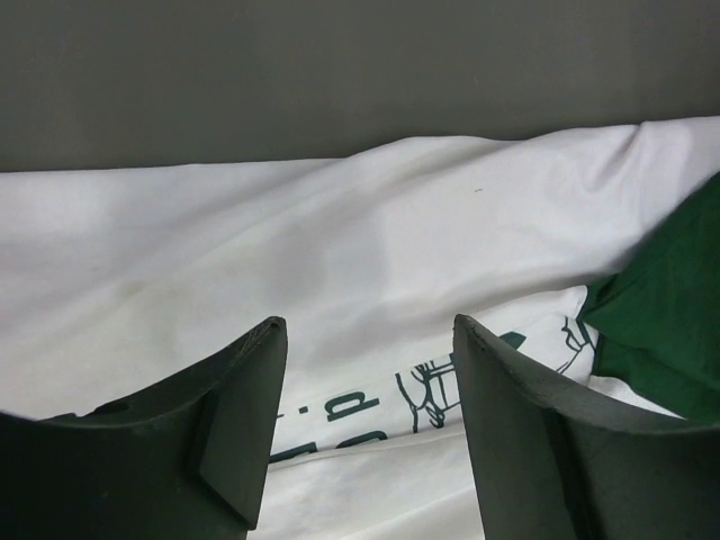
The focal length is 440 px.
I'd like the distance from the camera to the spot at pixel 371,486.
A. 2.5 inches
B. 18.1 inches
C. 9.4 inches
D. 4.9 inches
C.
Which of the spot at pixel 406,297 and the spot at pixel 186,115 is at the front, depth-wise?
A. the spot at pixel 406,297
B. the spot at pixel 186,115
B.
In this picture, how far from the camera is the spot at pixel 506,260?
A. 5.2 inches
B. 10.0 inches
B.
For my depth test, please say which of the spot at pixel 645,349 and the spot at pixel 224,61 is the farther object.
A. the spot at pixel 645,349
B. the spot at pixel 224,61
A.
distance from camera to the spot at pixel 651,172?
A. 20.8 inches
B. 2.6 inches
C. 5.3 inches
D. 10.5 inches
D.
Estimate the real-world distance between the spot at pixel 371,486 and the spot at pixel 186,115.
A. 17.0 inches
B. 70.8 inches
C. 8.3 inches
D. 34.7 inches
C.
Please estimate how far the spot at pixel 506,260 lies from the spot at pixel 406,297.
A. 1.3 inches
B. 2.5 inches
B.
